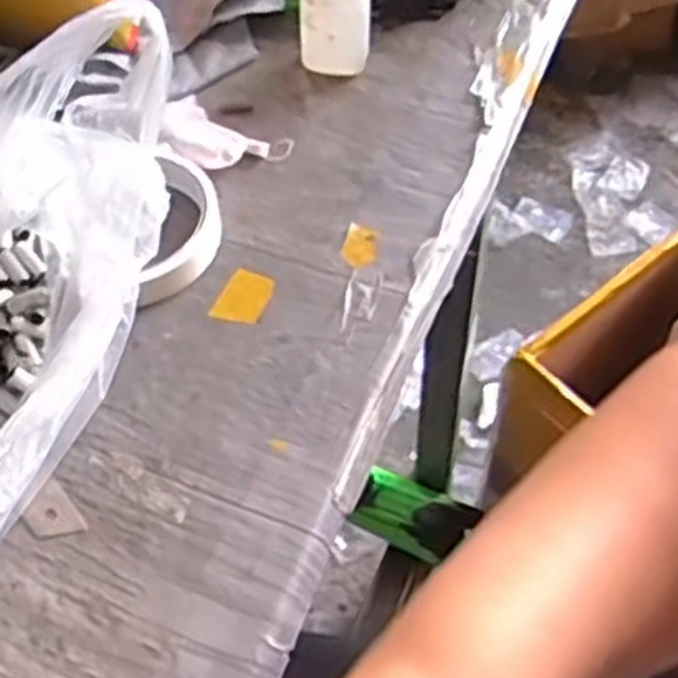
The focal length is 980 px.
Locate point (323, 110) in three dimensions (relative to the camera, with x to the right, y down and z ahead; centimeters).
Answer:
(-0.9, -12.2, 51.1)

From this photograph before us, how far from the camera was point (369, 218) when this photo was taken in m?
0.47

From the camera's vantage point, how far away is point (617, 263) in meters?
1.33

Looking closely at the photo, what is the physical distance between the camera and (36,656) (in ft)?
1.15

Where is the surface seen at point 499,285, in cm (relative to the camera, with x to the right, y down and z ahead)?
(21.6, -7.6, 135.2)

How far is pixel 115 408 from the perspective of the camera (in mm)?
408

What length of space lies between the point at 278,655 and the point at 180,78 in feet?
1.02

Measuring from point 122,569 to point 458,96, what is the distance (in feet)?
0.96

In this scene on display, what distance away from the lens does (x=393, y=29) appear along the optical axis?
542mm

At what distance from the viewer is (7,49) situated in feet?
1.75

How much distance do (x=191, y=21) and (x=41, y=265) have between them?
199mm

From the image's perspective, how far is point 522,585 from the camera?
0.28m

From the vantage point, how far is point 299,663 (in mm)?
578

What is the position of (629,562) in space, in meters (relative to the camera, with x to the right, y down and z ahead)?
(0.084, 0.065, 0.300)

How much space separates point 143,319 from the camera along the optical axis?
1.414ft
